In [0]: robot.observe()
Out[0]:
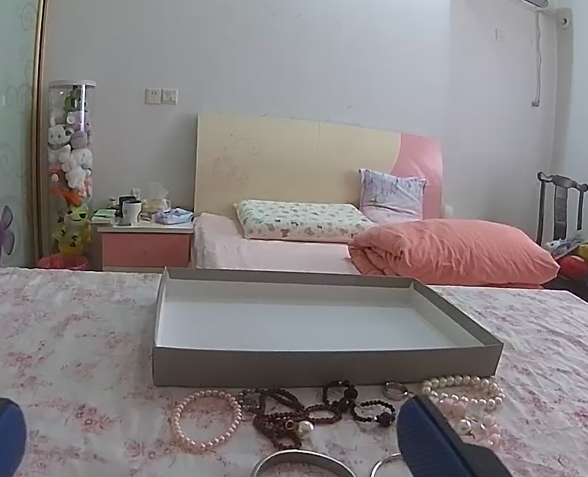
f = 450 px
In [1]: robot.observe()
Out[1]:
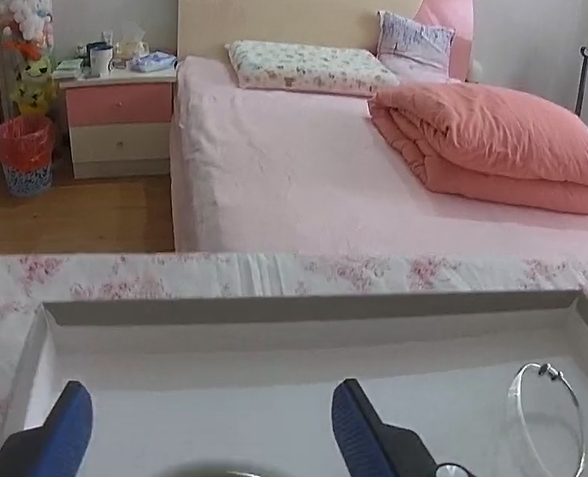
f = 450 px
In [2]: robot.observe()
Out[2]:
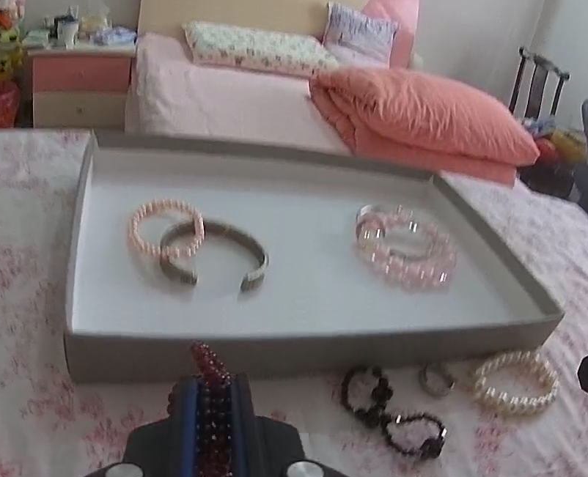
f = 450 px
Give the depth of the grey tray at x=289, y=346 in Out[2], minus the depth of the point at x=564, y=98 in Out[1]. -2.34 m
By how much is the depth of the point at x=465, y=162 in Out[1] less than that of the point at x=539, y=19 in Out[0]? 1.70 m
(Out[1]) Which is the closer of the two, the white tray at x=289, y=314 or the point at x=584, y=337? The white tray at x=289, y=314
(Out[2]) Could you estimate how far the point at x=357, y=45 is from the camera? Around 2.14 m
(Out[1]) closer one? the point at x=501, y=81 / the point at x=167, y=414 The point at x=167, y=414
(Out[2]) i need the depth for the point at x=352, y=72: Around 1.40 m
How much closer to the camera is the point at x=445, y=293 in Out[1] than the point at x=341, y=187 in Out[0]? 2.30 m
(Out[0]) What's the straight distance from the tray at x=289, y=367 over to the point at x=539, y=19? Around 3.55 m
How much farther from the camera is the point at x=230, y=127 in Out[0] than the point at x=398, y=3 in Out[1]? 0.40 m
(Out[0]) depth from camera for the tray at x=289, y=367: Around 0.34 m
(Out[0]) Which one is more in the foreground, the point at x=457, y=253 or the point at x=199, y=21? The point at x=457, y=253
